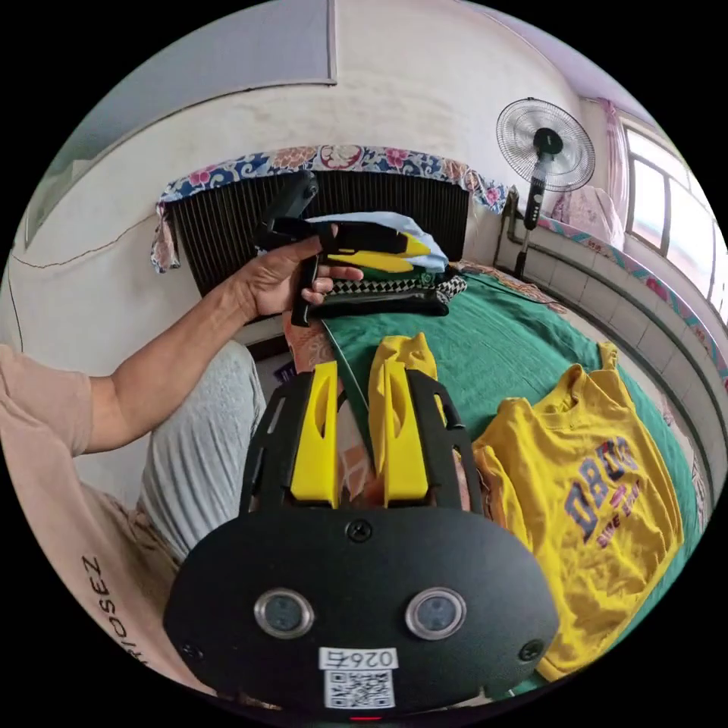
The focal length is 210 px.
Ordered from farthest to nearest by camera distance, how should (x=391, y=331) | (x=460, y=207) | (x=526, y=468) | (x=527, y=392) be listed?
(x=460, y=207) → (x=391, y=331) → (x=527, y=392) → (x=526, y=468)

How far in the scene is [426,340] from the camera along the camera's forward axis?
743mm

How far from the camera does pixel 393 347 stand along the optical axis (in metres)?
0.61

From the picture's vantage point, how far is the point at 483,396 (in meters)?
0.56

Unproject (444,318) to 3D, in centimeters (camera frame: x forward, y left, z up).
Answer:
(85.7, -32.2, 21.8)

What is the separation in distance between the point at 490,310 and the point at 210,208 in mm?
1565

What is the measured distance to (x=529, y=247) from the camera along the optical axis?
150.0 centimetres

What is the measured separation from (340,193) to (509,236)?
1.72 metres

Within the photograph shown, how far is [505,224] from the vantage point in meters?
1.57

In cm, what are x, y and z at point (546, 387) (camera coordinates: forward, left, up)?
(57.6, -60.6, -5.9)

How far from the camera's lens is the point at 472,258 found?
66.72 inches

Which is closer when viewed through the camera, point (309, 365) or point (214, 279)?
point (309, 365)

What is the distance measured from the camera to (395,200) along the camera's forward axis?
1116 millimetres

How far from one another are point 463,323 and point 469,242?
4.194ft

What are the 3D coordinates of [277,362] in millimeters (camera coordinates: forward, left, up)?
(1420, 631, 48)

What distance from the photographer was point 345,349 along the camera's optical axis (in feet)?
2.30

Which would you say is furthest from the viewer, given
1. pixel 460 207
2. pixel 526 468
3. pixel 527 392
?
pixel 460 207

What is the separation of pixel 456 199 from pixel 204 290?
6.049 feet

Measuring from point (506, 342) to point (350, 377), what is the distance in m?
0.63

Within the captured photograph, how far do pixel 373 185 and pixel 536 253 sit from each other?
162.0cm

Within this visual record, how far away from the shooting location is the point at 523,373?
626 mm

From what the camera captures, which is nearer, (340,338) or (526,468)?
(526,468)

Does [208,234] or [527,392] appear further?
[208,234]
